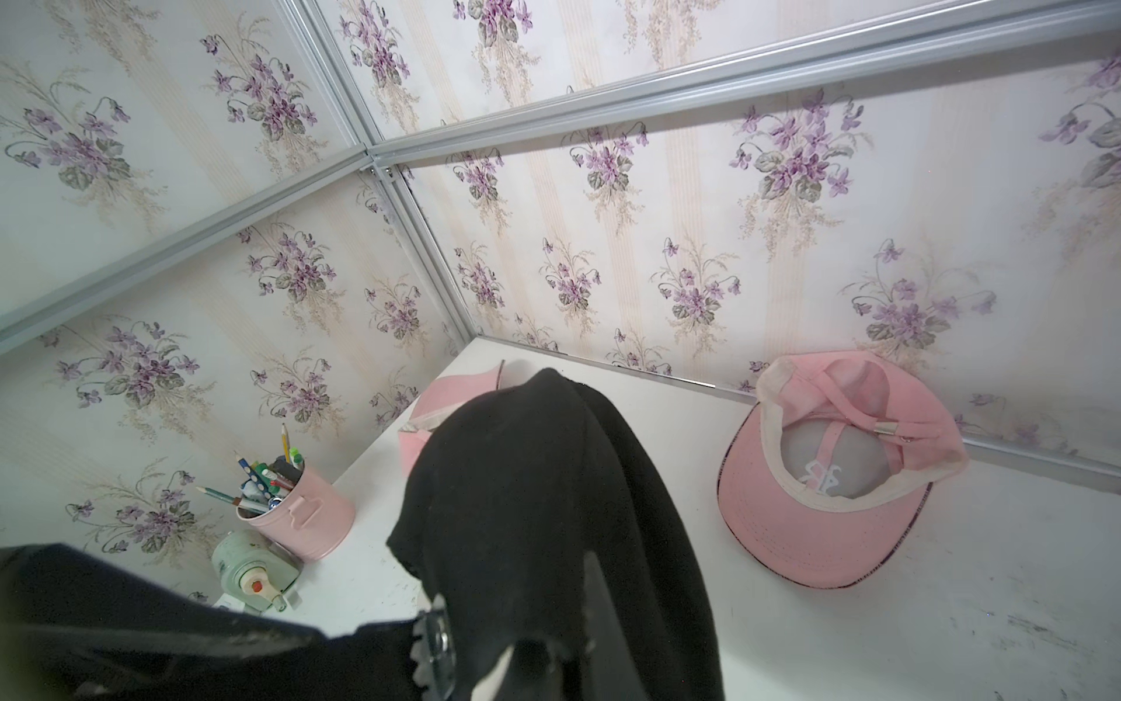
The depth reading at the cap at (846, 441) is 18 inches.
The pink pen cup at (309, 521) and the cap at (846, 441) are 27 inches apart.
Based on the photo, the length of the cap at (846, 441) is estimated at 10 inches.
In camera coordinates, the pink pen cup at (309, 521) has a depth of 21 inches.
